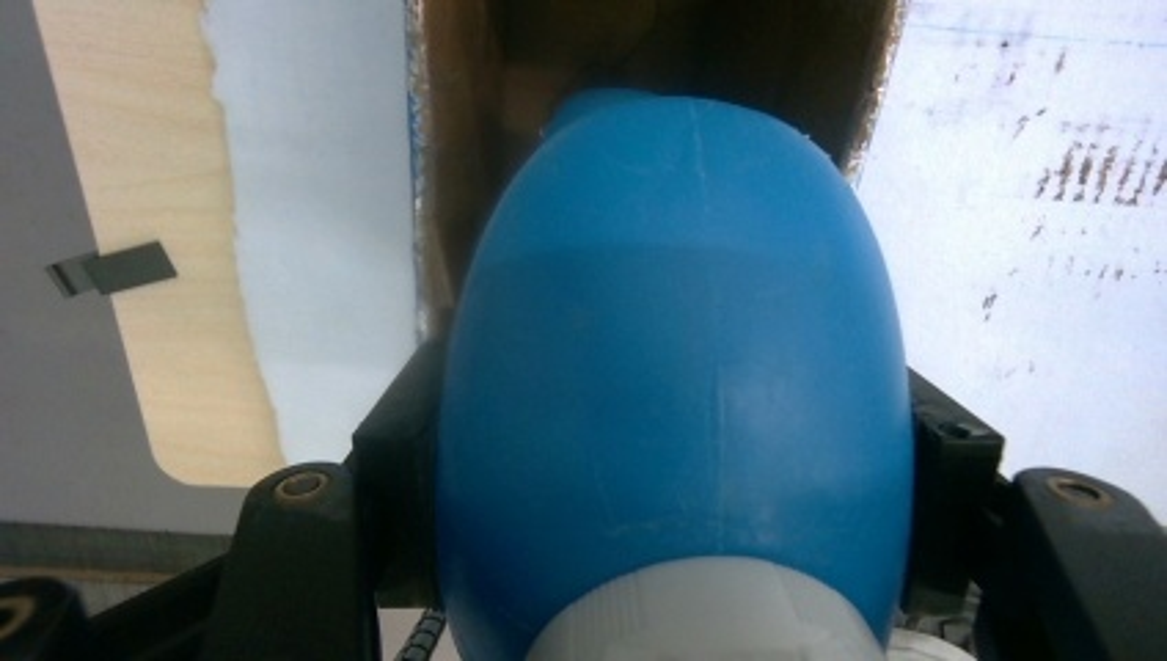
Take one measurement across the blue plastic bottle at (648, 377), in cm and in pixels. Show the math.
Real size ≈ 5.8 cm
Opposite edges: (447, 377), (904, 377)
Size in pixels = 904 − 447 = 457 px
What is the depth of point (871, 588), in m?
0.067
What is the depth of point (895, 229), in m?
0.323
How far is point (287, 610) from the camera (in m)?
0.053
